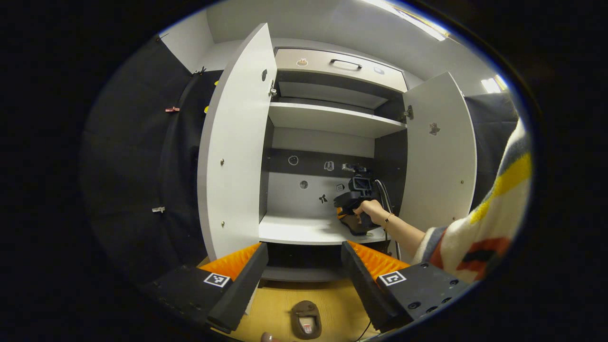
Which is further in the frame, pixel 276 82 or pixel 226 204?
pixel 276 82

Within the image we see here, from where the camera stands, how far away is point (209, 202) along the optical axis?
0.538 ft

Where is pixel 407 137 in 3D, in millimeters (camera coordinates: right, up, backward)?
(367, 142, -430)

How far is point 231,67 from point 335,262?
762 mm

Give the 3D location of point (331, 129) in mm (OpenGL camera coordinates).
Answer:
(130, 226, -658)

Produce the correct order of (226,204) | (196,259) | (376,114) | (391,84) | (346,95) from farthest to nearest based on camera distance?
(196,259) → (376,114) → (346,95) → (391,84) → (226,204)

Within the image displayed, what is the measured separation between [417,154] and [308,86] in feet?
1.661

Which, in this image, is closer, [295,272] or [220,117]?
[220,117]

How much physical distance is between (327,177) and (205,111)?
907mm

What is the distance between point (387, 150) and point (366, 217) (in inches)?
13.91

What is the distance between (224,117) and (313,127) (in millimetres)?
511

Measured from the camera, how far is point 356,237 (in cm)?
46.4

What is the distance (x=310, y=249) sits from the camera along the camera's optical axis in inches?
25.76

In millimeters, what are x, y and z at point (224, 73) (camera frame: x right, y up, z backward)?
(-112, 160, -149)

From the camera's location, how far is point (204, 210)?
0.156 m

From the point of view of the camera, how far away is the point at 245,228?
30.7cm

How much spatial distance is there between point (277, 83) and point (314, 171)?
467 mm

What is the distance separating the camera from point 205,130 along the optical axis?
0.152 m

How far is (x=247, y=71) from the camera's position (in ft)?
0.659

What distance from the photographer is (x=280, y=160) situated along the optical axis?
0.693 metres

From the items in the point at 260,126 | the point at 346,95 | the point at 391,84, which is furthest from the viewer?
the point at 346,95

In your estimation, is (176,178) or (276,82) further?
(176,178)

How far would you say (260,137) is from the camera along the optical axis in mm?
378
